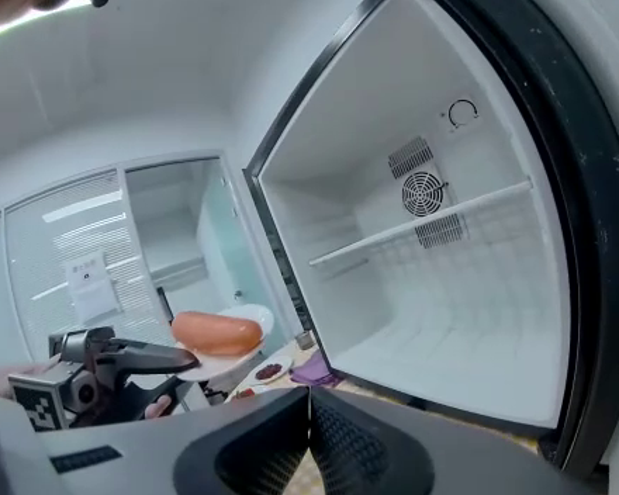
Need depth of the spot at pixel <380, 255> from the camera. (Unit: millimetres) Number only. 433
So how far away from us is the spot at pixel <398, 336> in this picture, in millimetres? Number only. 356
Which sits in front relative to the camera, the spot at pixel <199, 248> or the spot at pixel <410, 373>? spot at pixel <410, 373>
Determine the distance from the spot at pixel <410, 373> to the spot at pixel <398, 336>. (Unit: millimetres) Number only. 117
